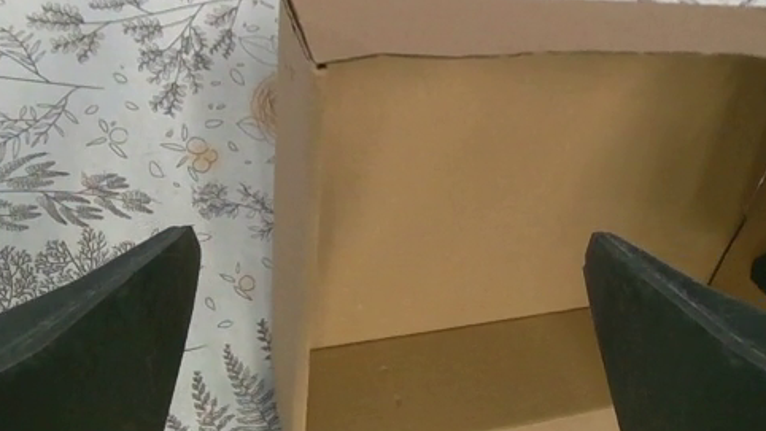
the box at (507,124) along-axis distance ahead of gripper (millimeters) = 115
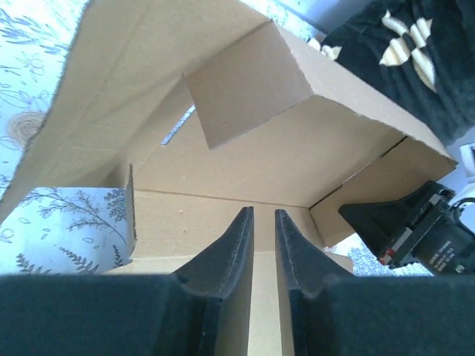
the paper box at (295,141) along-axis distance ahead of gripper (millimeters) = 131
